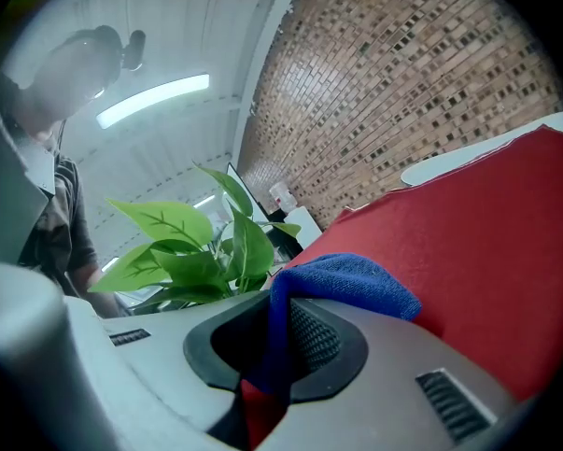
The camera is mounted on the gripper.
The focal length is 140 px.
I'd like the distance from the camera to the spot at pixel (309, 186). Reply in plain English.
=> The spot at pixel (309, 186) is at a depth of 1.86 m.
depth from camera for the spot at pixel (228, 153)
Reply in plain English.
=> The spot at pixel (228, 153) has a depth from the camera of 3.37 m.
Between the spot at pixel (288, 206) and the spot at pixel (262, 167), which is at greater depth? Reply in plain English.
=> Checking the spot at pixel (288, 206) against the spot at pixel (262, 167), the farther from the camera turns out to be the spot at pixel (262, 167).
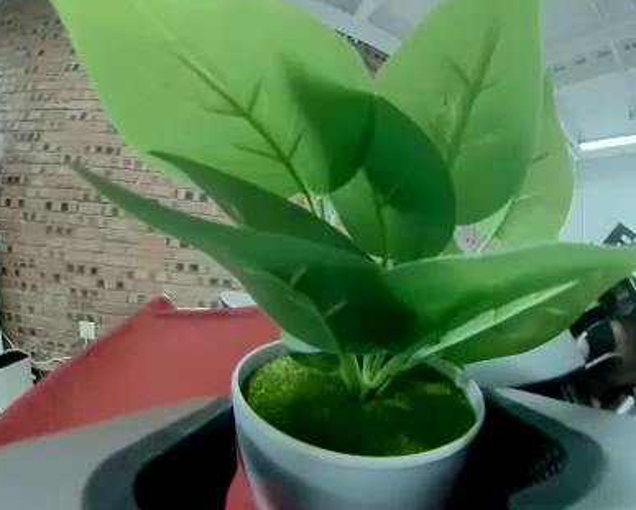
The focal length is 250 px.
I'd like the distance from the camera to the spot at pixel (135, 295). Reply in plain English.
=> The spot at pixel (135, 295) is at a depth of 1.23 m.
depth from camera for the spot at pixel (142, 257)
Reply in plain English.
=> The spot at pixel (142, 257) has a depth from the camera of 1.24 m.
Between the spot at pixel (150, 288) and the spot at pixel (225, 328), which is at greater depth? Reply in plain English.
=> Checking the spot at pixel (150, 288) against the spot at pixel (225, 328), the farther from the camera turns out to be the spot at pixel (150, 288).
